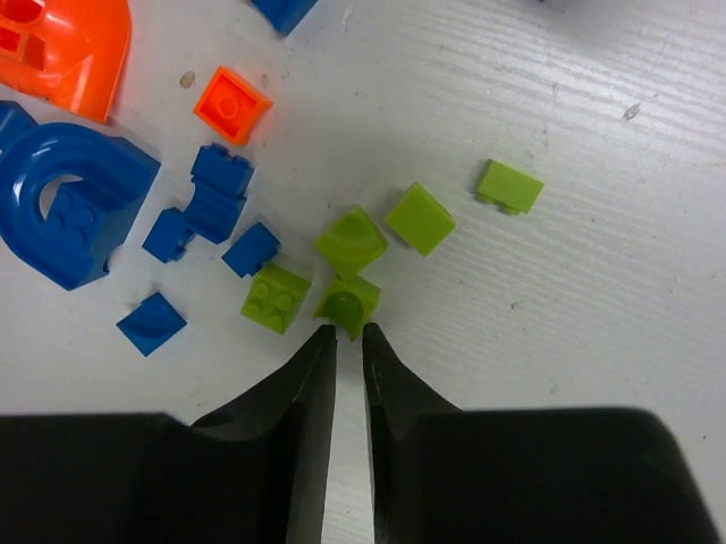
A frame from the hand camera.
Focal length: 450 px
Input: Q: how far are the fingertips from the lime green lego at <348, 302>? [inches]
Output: 0.5
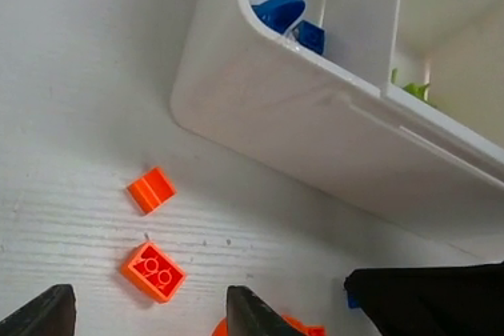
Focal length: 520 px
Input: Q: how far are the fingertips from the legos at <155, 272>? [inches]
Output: 3.2
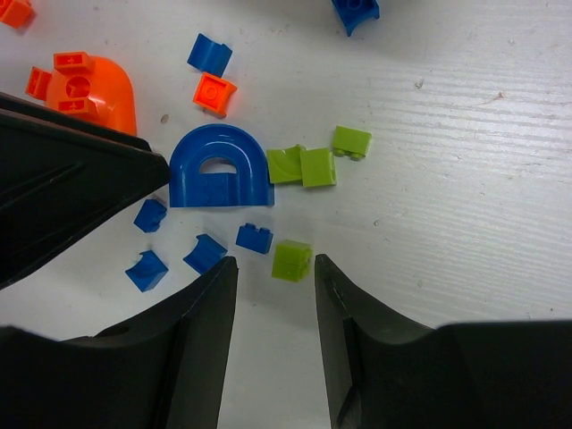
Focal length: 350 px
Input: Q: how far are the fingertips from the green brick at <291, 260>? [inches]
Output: 0.5
